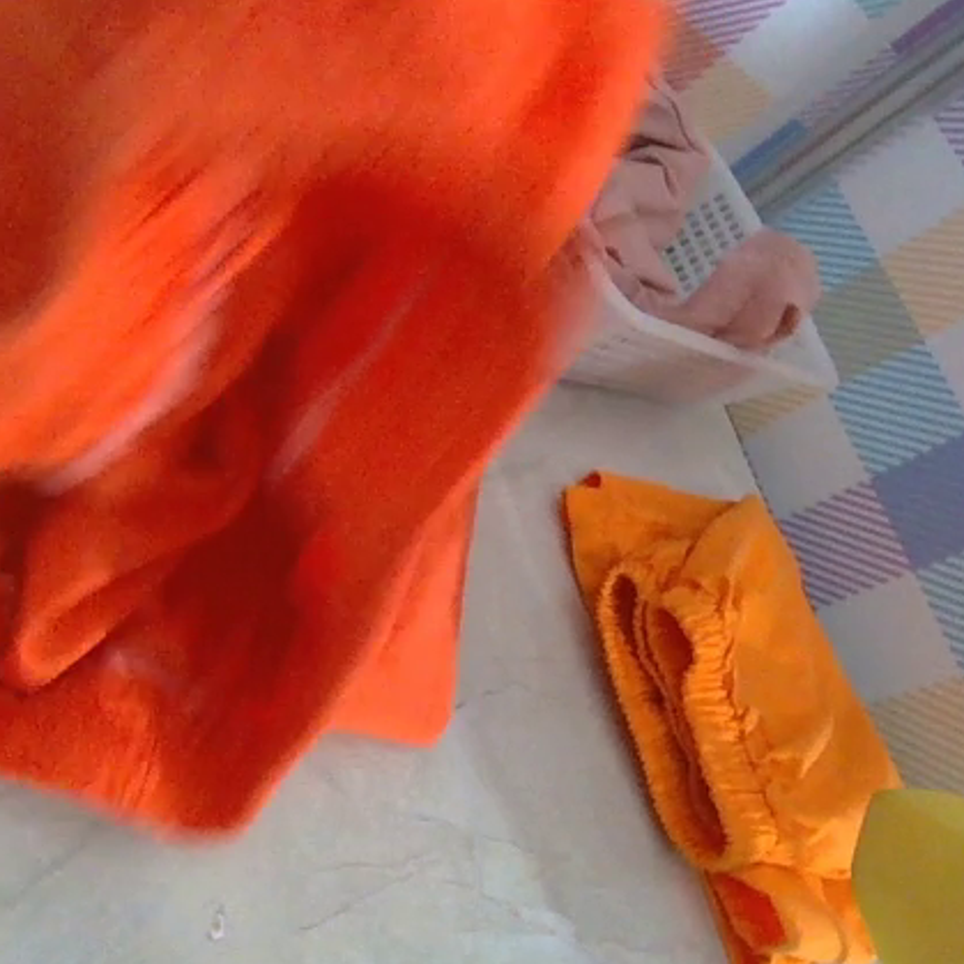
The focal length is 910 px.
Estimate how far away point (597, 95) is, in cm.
18.9
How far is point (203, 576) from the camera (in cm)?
27.6
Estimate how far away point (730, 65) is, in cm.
73.5
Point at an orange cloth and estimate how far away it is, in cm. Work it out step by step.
Pixel: (764, 760)
Edge pixels: (624, 478), (859, 962)
Span in pixels = sqrt((859 - 624)^2 + (962 - 478)^2) = 538 px
Physical span: about 30.8 cm
Distance = focal length * physical span / span in pixels = 910 * 30.8 / 538 = 52.1 cm
